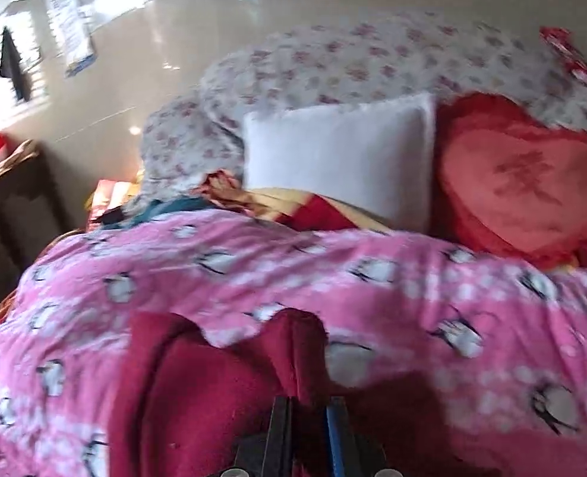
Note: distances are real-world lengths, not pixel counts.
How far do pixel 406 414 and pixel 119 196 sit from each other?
4.525 ft

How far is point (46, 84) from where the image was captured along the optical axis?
135.0cm

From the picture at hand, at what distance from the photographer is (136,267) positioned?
423 mm

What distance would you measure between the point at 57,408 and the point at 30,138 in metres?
1.874

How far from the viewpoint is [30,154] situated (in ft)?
4.908

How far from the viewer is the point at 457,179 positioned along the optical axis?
0.643m

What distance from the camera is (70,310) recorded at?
373mm

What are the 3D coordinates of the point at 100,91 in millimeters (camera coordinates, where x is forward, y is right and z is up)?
(1301, -798, 660)

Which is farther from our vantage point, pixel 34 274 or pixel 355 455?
pixel 34 274

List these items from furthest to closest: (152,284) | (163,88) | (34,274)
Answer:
1. (163,88)
2. (34,274)
3. (152,284)

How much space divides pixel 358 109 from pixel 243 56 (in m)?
0.346

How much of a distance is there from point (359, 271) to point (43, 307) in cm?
40.8

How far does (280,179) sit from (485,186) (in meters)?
0.391

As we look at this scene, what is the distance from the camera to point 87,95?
1.331m

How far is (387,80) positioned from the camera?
71.9 centimetres

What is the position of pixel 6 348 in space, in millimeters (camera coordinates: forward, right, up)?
(357, -385, -121)

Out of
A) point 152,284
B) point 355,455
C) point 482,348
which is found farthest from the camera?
point 152,284

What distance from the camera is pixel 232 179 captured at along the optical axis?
801 mm

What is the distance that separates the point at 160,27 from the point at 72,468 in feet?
4.378

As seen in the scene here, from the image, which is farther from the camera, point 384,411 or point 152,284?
point 152,284

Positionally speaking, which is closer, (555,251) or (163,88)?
(555,251)

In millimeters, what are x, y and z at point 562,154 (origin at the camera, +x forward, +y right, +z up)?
(531, 489, 185)

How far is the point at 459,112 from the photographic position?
2.195 feet
